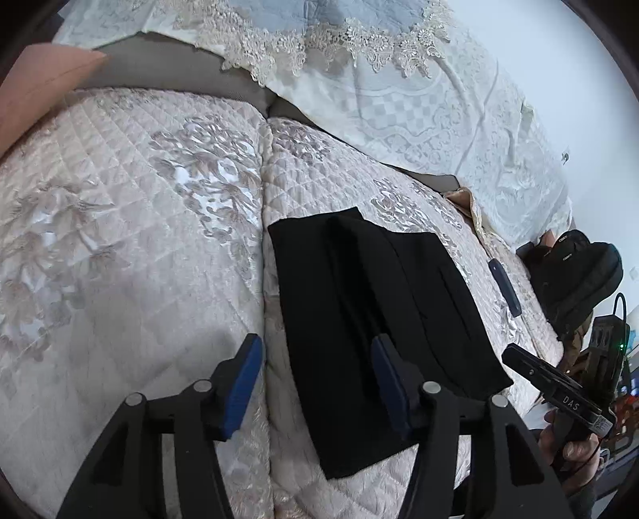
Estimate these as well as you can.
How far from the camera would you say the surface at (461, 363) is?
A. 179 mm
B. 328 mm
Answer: A
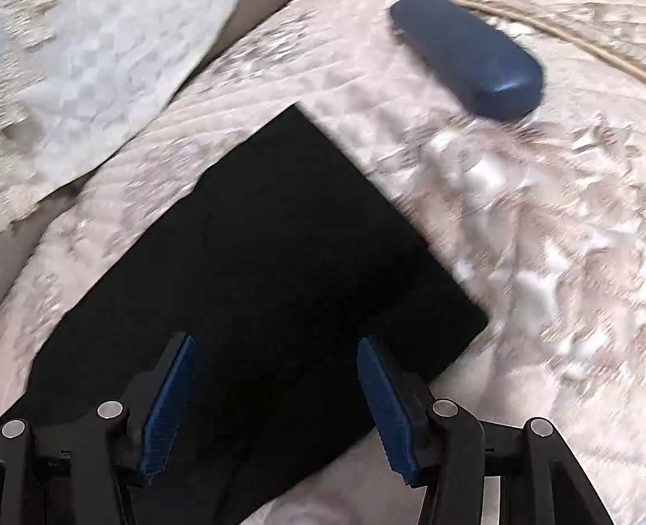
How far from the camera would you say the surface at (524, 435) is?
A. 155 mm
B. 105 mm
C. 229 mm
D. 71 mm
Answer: D
